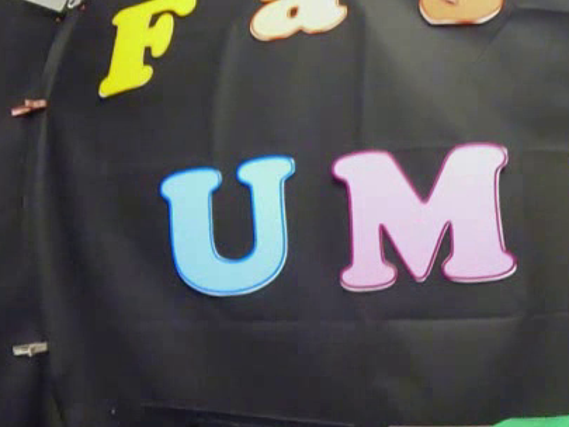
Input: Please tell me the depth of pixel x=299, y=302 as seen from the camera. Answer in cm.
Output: 94.6 cm.
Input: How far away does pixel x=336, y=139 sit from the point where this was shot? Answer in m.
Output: 0.958 m.
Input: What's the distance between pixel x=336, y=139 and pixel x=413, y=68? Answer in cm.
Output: 24.0 cm.
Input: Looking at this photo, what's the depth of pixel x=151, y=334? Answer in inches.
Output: 41.2 in.
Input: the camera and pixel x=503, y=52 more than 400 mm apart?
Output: Yes.
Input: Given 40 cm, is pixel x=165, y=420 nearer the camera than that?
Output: No.
